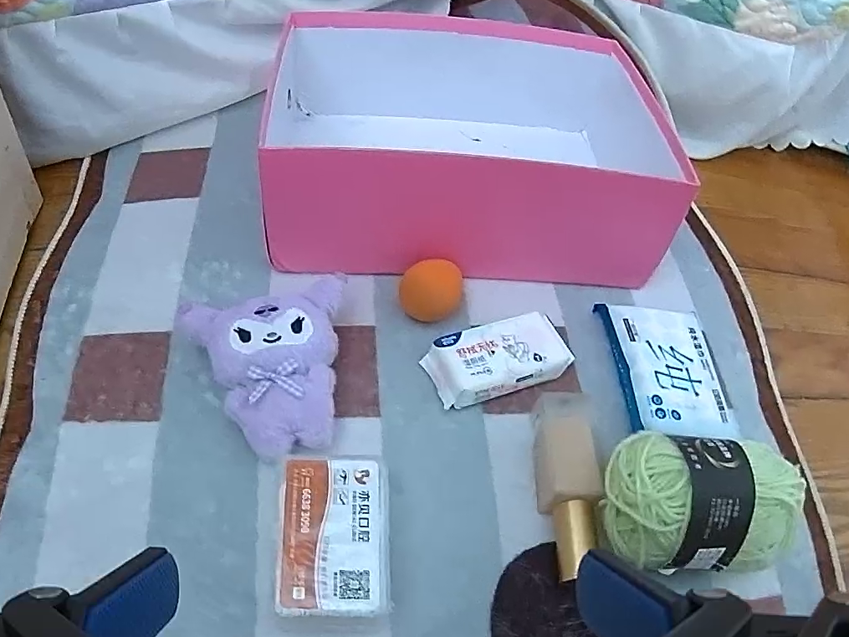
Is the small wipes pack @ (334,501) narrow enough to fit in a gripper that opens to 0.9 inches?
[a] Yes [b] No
[b] No
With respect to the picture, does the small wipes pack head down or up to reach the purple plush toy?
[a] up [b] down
[a] up
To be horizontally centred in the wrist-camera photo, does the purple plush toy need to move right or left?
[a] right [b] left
[a] right
